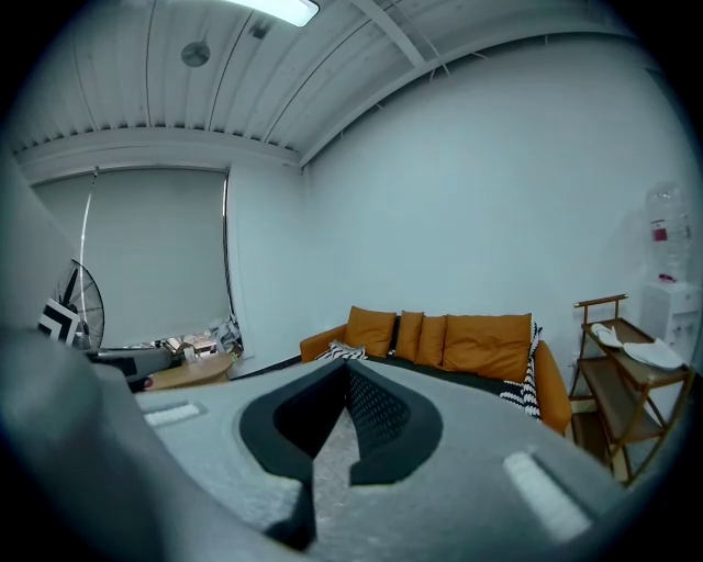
Relative to the camera, the spot at (x=337, y=213) sits at a depth of 1.78 m.
The camera is separated from the spot at (x=356, y=132) by 1.45 m.
The estimated depth of the spot at (x=280, y=182) from the camera is 1.91 m.
Of the two, the spot at (x=461, y=229) and the spot at (x=202, y=217), the farther is the spot at (x=202, y=217).
From where the picture was taken, the spot at (x=447, y=160) is about 0.94 m away.
The distance from the camera to the spot at (x=446, y=328) is 0.98 m.
